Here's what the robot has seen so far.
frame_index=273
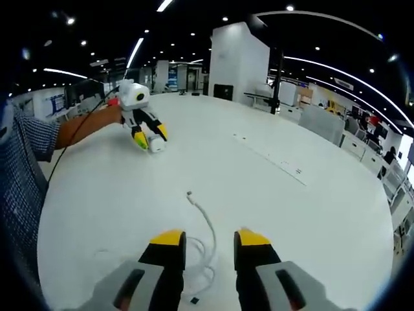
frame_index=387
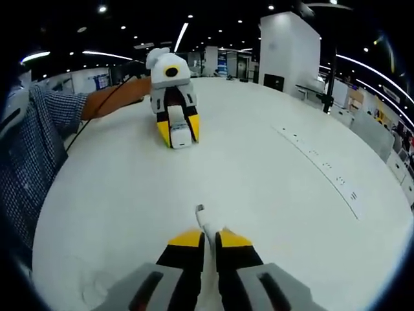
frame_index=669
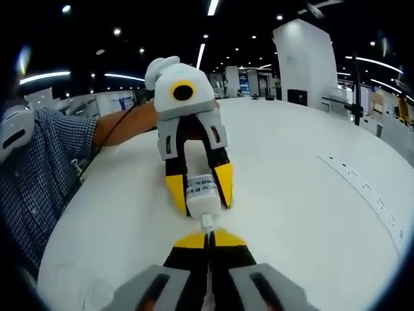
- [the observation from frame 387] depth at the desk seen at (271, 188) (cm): 17.0
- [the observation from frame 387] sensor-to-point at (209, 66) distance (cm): 514.5
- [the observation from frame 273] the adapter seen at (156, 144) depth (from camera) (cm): 31.2
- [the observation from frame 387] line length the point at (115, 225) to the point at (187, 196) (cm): 9.9
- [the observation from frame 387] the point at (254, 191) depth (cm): 16.6
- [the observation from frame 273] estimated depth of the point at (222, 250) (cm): 14.4
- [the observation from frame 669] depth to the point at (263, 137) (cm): 33.4
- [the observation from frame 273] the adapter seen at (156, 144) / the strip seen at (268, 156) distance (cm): 29.3
